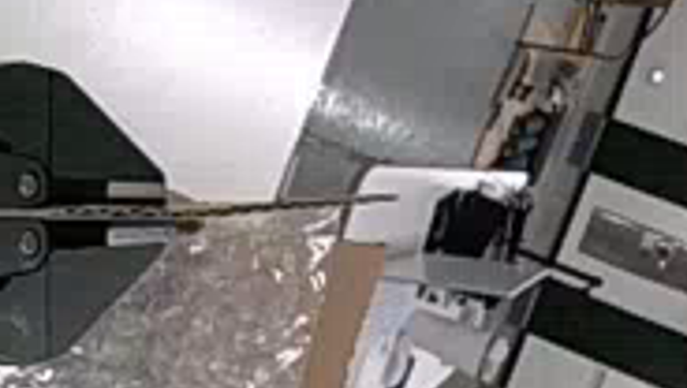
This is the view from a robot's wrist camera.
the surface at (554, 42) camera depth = 5.10 metres
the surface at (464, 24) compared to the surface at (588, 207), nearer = The surface at (464, 24)
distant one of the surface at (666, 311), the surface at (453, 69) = The surface at (666, 311)
